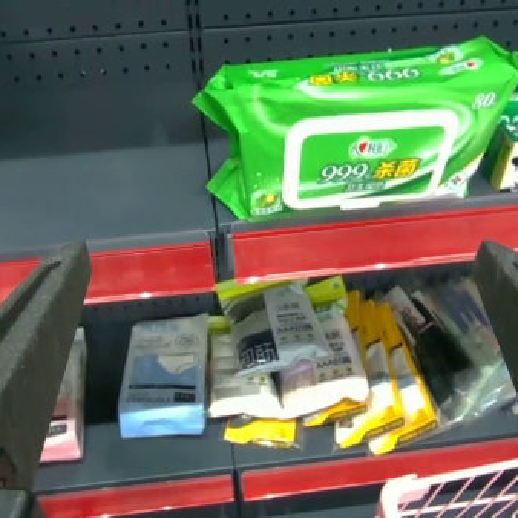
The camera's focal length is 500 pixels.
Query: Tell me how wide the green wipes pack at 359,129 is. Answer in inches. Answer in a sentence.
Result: The real-world width of the green wipes pack at 359,129 is close to 4.2 inches.
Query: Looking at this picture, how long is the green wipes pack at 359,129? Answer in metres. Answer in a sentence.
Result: Tip to tip, the green wipes pack at 359,129 measures about 0.188 metres.
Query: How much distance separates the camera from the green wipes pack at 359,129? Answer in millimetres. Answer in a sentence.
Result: From where the picture was taken, the green wipes pack at 359,129 is about 326 millimetres away.
